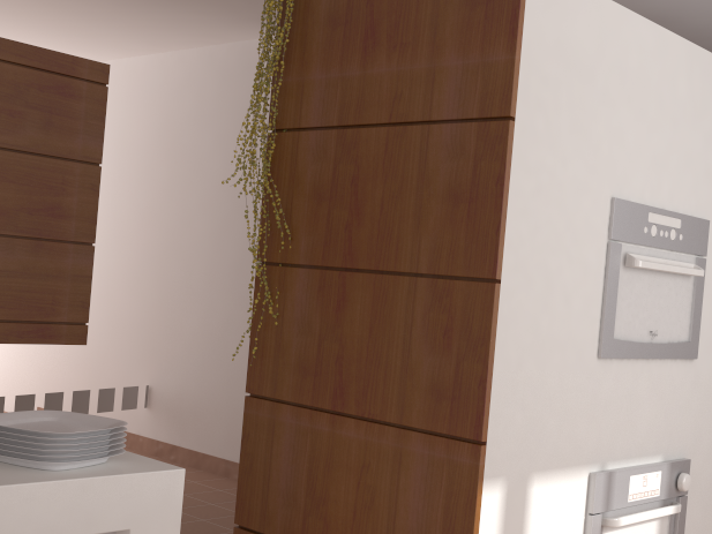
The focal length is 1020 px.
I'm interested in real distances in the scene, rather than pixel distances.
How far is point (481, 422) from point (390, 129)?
831 millimetres

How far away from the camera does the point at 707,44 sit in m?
5.06

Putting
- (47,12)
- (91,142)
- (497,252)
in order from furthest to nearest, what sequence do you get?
1. (47,12)
2. (91,142)
3. (497,252)

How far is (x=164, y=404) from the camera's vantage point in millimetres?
6256

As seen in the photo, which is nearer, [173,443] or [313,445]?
[313,445]

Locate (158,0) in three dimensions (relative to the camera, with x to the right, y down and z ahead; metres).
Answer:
(-0.99, -1.34, 5.25)

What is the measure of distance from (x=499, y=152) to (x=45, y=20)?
13.7 feet

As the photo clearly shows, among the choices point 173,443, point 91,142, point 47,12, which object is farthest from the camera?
point 173,443

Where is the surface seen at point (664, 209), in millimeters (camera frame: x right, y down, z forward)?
(939, -176, 3088)

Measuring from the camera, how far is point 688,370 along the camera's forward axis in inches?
129

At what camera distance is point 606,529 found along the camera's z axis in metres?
2.93

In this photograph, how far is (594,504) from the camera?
285 cm

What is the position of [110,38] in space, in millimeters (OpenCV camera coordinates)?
(-1473, -1371, 6254)

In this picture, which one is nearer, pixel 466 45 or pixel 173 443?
pixel 466 45

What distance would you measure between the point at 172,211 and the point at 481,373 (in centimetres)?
414

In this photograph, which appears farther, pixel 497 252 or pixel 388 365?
pixel 388 365

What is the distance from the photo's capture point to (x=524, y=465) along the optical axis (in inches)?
103

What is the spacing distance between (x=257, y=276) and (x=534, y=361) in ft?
2.89

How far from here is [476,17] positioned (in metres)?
2.60

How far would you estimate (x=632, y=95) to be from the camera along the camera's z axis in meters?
2.92

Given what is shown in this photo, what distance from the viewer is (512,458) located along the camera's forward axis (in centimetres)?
258

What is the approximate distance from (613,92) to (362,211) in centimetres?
77

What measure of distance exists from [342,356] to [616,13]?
122 centimetres
